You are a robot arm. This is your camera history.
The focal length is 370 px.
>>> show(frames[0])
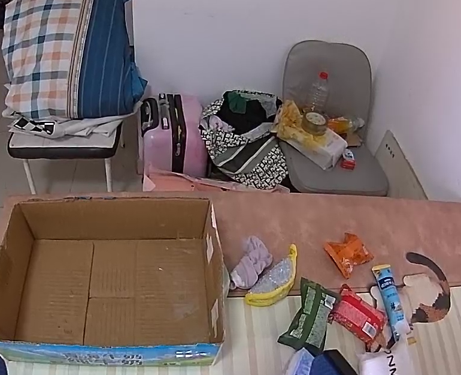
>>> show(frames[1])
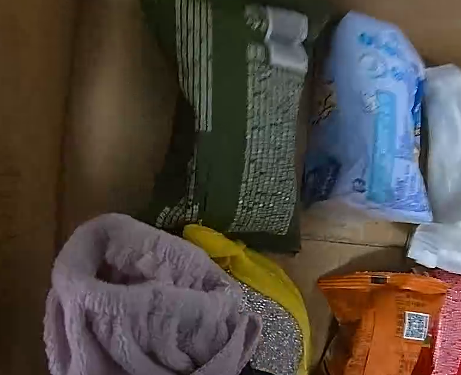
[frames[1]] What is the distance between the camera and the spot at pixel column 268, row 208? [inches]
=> 5.7
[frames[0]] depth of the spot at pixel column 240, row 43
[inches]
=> 52.8
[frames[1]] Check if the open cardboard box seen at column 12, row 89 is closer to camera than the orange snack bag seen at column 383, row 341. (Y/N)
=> Y
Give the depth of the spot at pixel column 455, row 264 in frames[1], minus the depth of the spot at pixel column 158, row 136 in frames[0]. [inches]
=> -43.3
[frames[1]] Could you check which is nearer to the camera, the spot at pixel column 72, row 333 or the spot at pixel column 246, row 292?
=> spot at pixel column 72, row 333
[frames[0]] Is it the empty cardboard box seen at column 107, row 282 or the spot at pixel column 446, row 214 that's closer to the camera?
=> empty cardboard box seen at column 107, row 282
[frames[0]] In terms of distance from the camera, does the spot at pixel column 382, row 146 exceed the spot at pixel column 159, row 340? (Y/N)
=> Y
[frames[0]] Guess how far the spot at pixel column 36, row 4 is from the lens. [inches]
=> 44.0
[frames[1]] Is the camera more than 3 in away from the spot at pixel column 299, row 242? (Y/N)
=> Y
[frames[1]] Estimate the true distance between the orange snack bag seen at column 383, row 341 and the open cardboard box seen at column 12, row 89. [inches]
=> 7.6
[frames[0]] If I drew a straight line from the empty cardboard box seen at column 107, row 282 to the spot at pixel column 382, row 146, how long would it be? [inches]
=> 49.5
